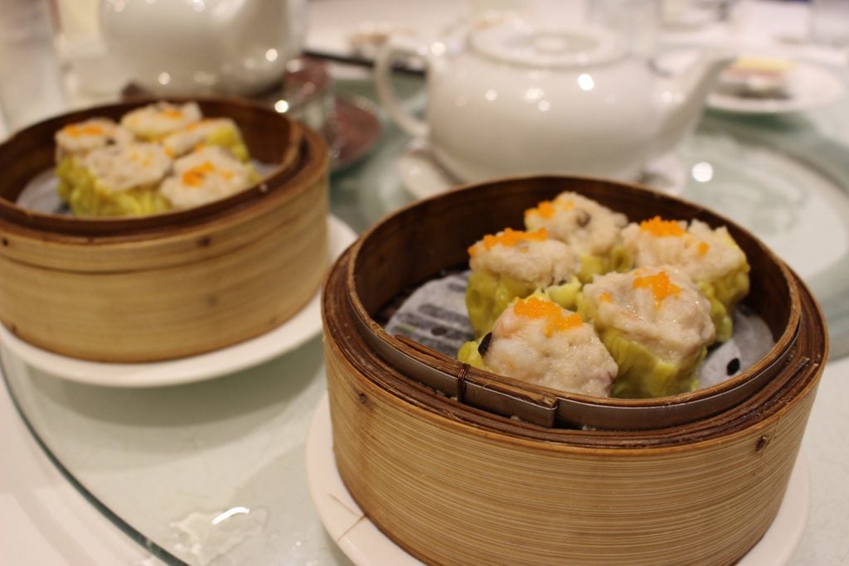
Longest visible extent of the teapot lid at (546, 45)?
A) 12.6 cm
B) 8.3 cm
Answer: B
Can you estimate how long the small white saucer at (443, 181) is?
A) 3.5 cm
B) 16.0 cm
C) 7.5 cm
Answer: B
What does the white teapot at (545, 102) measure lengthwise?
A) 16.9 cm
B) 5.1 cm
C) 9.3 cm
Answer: A
